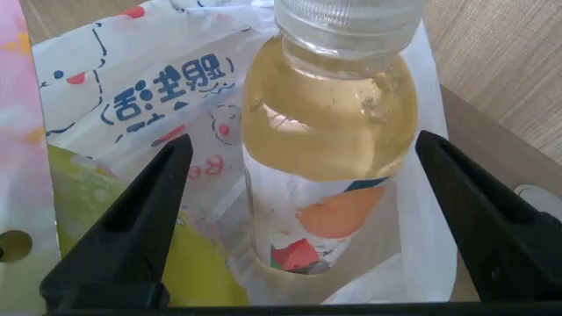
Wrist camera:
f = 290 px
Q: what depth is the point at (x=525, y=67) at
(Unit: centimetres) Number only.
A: 26.2
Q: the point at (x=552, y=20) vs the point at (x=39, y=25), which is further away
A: point at (x=39, y=25)
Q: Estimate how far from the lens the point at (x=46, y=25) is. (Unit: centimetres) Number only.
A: 30.8
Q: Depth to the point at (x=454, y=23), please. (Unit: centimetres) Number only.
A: 29.0
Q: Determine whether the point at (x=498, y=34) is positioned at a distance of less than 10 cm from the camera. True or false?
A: False.
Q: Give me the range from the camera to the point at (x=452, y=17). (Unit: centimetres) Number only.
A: 28.9
